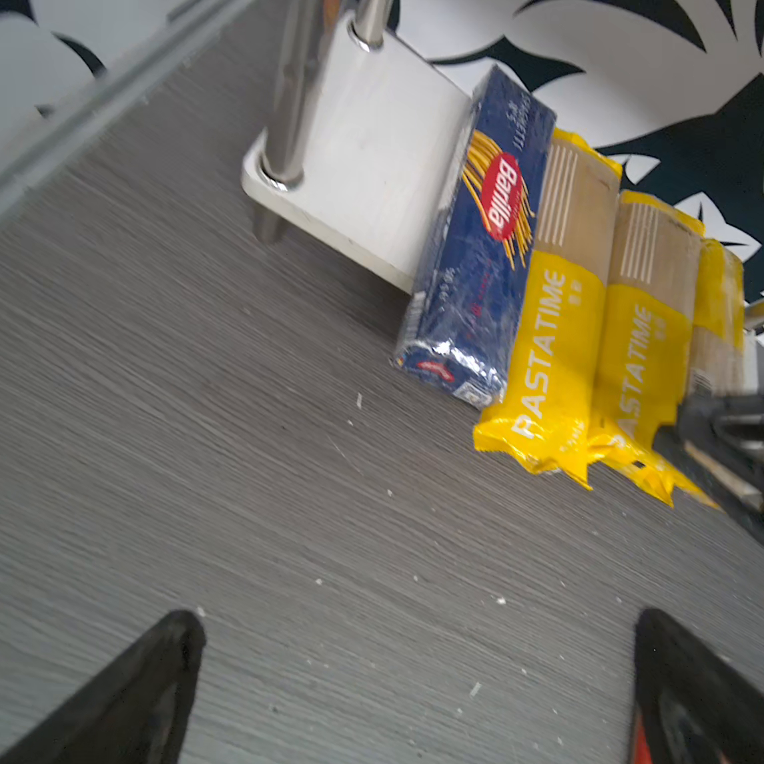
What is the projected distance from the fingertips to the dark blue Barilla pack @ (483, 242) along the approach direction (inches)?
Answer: 9.5
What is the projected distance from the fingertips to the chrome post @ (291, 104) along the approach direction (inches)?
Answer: 8.5
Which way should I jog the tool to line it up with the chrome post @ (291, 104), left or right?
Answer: left
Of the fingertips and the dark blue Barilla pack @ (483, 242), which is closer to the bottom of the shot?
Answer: the fingertips
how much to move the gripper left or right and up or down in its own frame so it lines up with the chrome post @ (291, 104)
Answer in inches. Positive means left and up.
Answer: [2.4, 4.2]
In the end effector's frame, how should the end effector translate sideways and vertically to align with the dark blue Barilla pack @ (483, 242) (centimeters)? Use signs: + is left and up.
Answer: [-5.1, 3.4]
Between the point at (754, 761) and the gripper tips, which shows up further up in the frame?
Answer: the gripper tips
